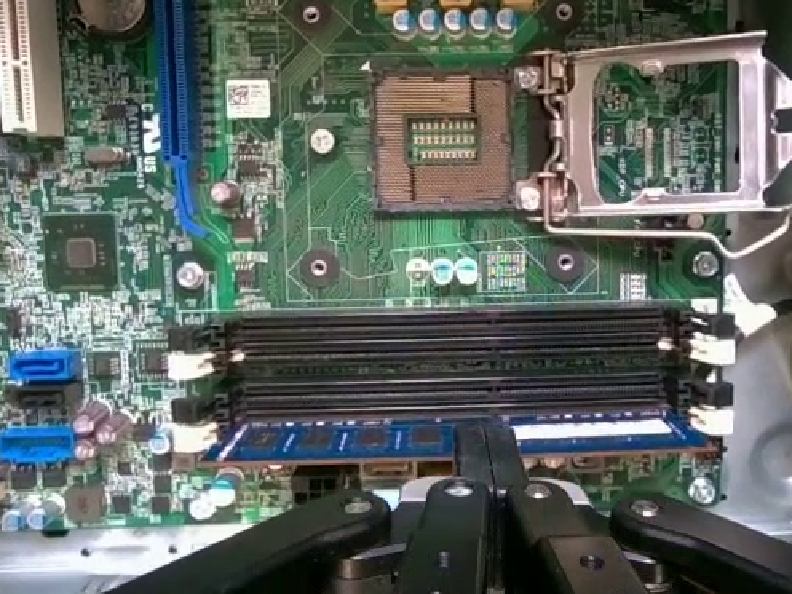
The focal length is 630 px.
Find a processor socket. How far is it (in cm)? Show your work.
Pixel: (443, 142)
Edge pixels: (442, 72), (442, 209)
Apparent span = 209 - 72 = 137 px
True span: about 4.1 cm
Depth = focal length * true span / apparent span = 630 * 4.1 / 137 = 18.9 cm
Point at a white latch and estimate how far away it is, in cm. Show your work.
Pixel: (709, 419)
Edge pixels: (690, 421), (732, 421)
Apparent span = 732 - 690 = 42 px
True span: about 1.1 cm
Depth = focal length * true span / apparent span = 630 * 1.1 / 42 = 16.5 cm
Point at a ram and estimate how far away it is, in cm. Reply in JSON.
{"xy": [417, 438], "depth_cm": 18.0}
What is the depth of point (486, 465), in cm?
13.4
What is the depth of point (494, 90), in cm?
18.7
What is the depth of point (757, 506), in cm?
21.2
